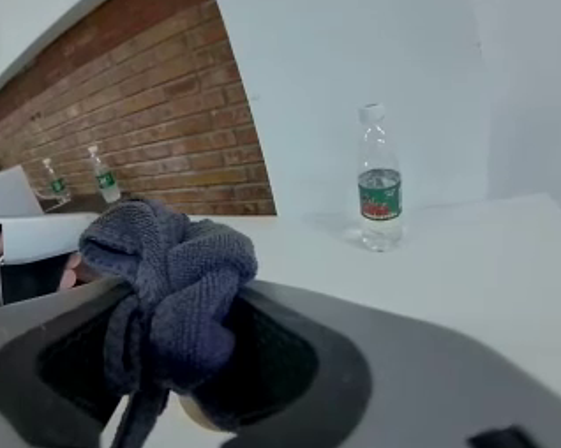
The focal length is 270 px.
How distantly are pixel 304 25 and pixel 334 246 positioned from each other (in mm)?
363

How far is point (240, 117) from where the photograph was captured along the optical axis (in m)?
0.66

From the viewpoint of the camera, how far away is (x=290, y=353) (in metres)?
0.08

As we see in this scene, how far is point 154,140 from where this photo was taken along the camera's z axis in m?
0.74

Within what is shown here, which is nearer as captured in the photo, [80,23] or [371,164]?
[371,164]

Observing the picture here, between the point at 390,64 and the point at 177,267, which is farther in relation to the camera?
the point at 390,64

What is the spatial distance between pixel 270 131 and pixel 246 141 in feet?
0.78

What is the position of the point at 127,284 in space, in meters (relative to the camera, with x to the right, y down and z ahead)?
(-0.054, 0.025, 0.090)

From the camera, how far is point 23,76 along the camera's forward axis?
64.8cm

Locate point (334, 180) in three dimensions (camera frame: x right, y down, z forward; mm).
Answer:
(100, -76, 512)

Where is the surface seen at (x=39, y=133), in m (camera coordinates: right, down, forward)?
(-1.067, -0.357, 0.816)

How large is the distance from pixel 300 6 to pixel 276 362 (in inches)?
18.03

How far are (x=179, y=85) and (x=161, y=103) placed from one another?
0.09 metres

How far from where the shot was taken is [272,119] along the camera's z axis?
1.532 feet

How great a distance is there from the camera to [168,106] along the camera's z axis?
26.19 inches

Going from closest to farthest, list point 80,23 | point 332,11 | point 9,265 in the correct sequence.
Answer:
point 9,265, point 332,11, point 80,23

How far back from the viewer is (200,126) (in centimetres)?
69.0

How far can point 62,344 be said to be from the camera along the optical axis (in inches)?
2.17

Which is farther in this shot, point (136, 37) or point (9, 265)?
point (136, 37)

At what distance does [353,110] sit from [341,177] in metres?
0.12

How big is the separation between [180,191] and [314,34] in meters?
0.64

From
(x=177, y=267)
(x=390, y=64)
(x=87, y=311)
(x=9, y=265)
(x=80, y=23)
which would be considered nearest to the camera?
(x=87, y=311)

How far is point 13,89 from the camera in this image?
0.69 m
